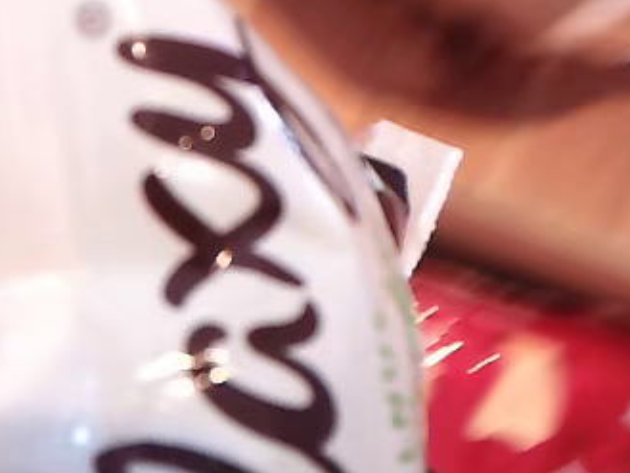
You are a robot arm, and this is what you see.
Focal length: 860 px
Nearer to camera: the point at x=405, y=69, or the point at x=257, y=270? the point at x=257, y=270
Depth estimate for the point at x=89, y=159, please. ~6.2 cm
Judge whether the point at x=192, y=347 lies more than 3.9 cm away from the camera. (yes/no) yes
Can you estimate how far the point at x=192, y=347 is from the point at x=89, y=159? ~1.6 cm
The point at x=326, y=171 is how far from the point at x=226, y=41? ~1.3 cm
